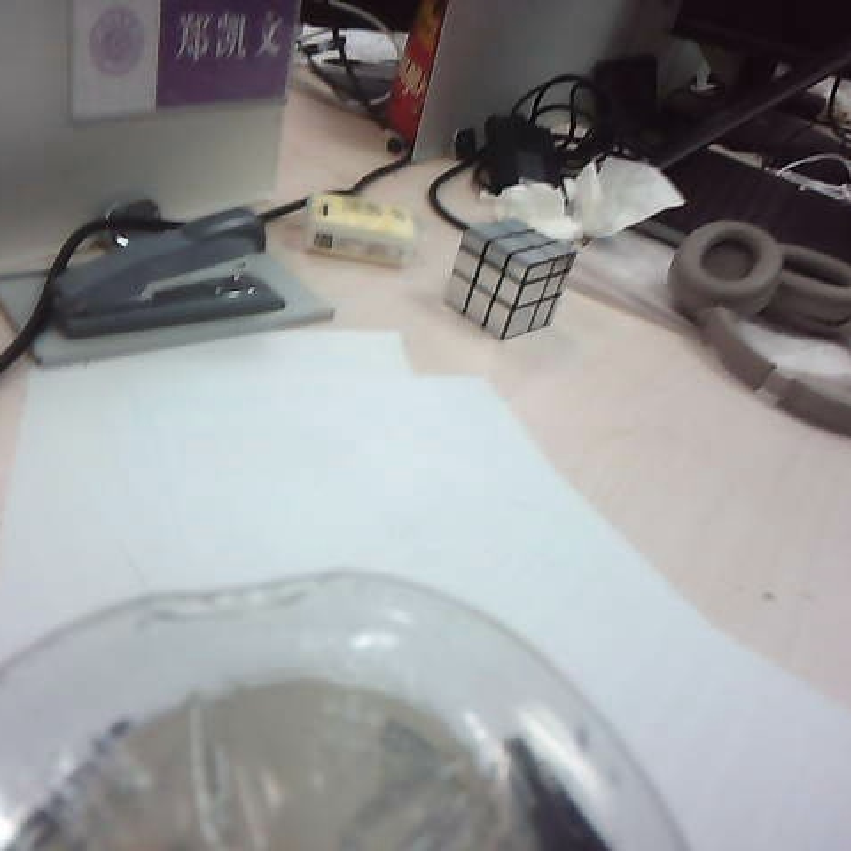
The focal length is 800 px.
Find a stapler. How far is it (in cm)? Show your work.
Pixel: (181, 275)
Edge pixels: (54, 289), (245, 261)
Apparent span = √((245 − 54)² + (289 − 261)²) = 193 px
Actual span ≈ 10.7 cm
Depth = focal length × actual span ÷ apparent span = 800 × 10.7 ÷ 193 = 44.4 cm
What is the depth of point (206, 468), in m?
0.379
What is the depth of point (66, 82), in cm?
44.7
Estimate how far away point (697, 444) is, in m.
0.496
